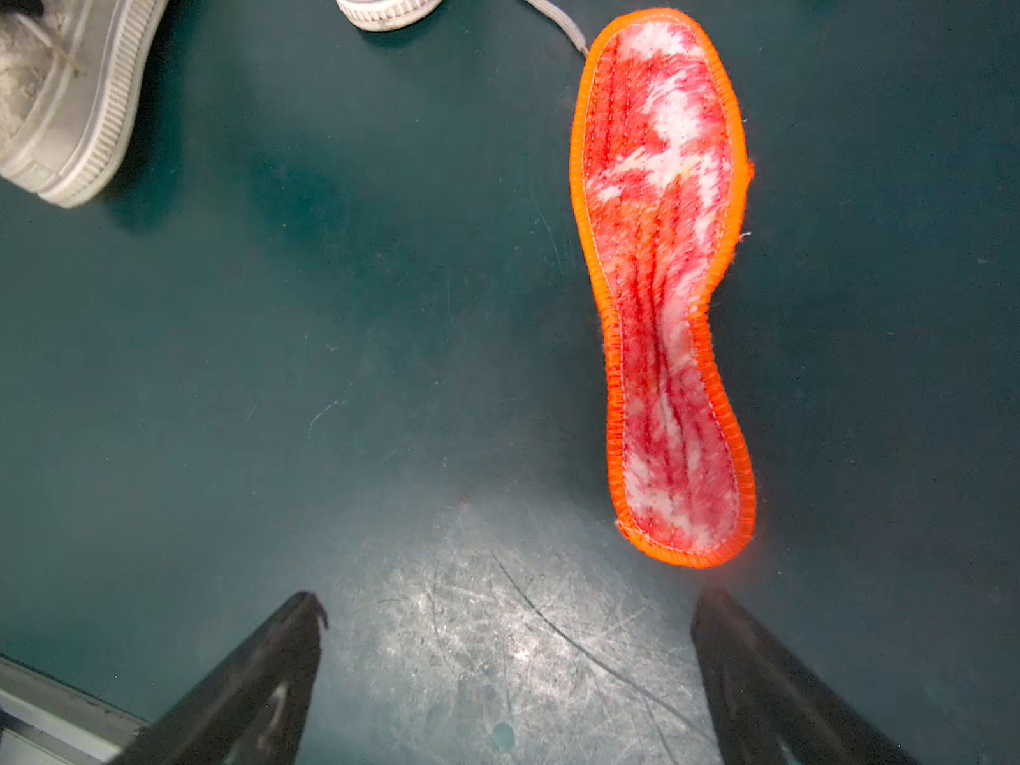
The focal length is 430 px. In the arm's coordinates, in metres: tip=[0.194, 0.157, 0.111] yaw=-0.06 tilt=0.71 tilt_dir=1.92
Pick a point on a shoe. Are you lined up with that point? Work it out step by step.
Shoe: at (31, 88)
Where the gripper would land, going straight down: (580, 540)
Gap right in the picture ≈ -0.320 m
Gap up in the picture ≈ 0.239 m
Picture right, in the arm's axes = (cos(yaw), sin(yaw)) = (cos(-0.06), sin(-0.06)) = (0.998, -0.060)
Picture up, in the arm's axes = (-sin(yaw), cos(yaw)) = (0.060, 0.998)
Move = gap right · picture right + gap up · picture up = -0.320 · (0.998, -0.060) + 0.239 · (0.060, 0.998) = (-0.305, 0.258) m
Target = tip + move = (0.194, 0.157) + (-0.305, 0.258) = (-0.111, 0.415) m
Length of the move = √((-0.305)² + 0.258²) = 0.399 m
Lined up (within 0.02 m)? 0.399 ≥ 0.02, so no
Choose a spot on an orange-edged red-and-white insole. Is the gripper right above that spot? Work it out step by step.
Orange-edged red-and-white insole: at (660, 171)
Where the gripper would land, going straight down: (580, 540)
Gap right in the picture ≈ 0.042 m
Gap up in the picture ≈ 0.155 m
Picture right, in the arm's axes = (cos(yaw), sin(yaw)) = (cos(-0.06), sin(-0.06)) = (0.998, -0.060)
Picture up, in the arm's axes = (-sin(yaw), cos(yaw)) = (0.060, 0.998)
Move = gap right · picture right + gap up · picture up = 0.042 · (0.998, -0.060) + 0.155 · (0.060, 0.998) = (0.051, 0.152) m
Target = tip + move = (0.194, 0.157) + (0.051, 0.152) = (0.245, 0.309) m
Length of the move = √(0.051² + 0.152²) = 0.160 m
Lined up (within 0.02 m)? 0.160 ≥ 0.02, so no
